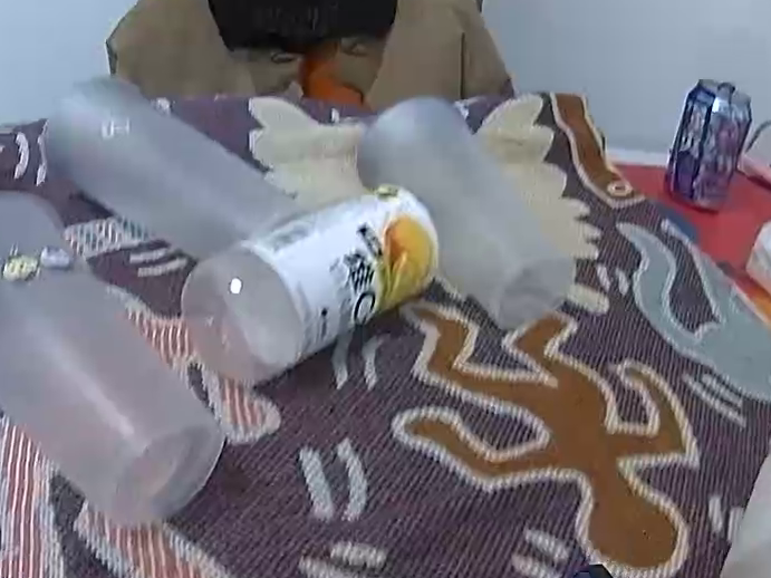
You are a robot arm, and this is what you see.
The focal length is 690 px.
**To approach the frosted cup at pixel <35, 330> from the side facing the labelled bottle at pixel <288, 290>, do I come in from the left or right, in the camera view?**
right

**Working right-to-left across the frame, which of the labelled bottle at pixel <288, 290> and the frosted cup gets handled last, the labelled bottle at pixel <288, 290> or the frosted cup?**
the frosted cup

